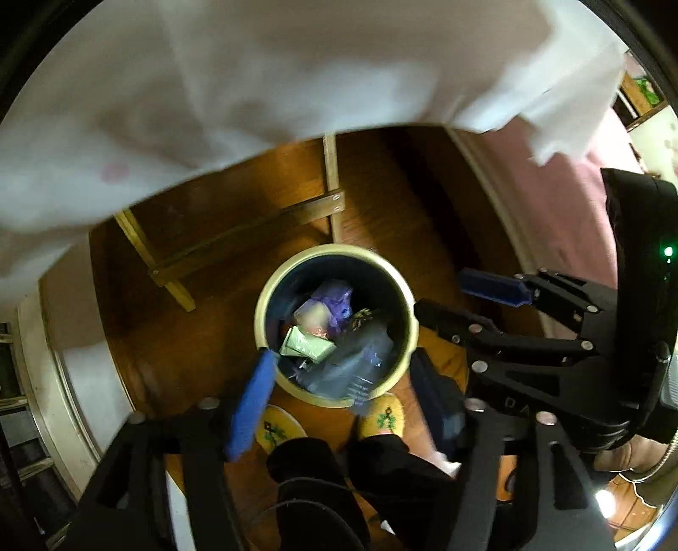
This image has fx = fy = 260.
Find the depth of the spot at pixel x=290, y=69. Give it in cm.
That's 6.3 centimeters.
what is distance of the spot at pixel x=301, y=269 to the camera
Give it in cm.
Looks like 41.3 centimeters.
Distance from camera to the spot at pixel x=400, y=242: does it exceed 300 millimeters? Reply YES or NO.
YES
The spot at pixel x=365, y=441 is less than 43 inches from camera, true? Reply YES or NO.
YES
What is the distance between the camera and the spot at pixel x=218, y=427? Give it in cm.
It's roughly 6.9 centimeters from the lens.
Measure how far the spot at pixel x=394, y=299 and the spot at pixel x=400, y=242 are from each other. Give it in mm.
They're about 295 millimeters apart.
